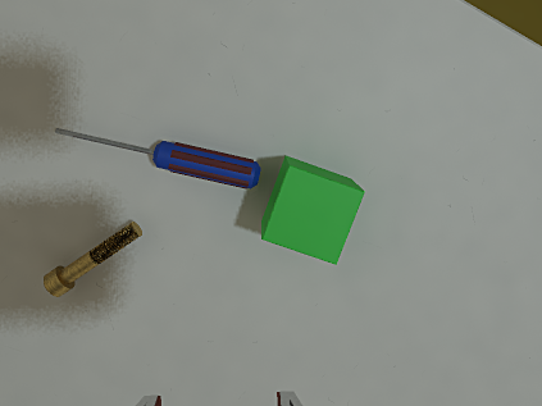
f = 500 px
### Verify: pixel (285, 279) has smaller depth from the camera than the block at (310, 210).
No

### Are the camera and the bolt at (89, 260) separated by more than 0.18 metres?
Yes

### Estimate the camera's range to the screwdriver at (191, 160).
Roughly 0.274 metres

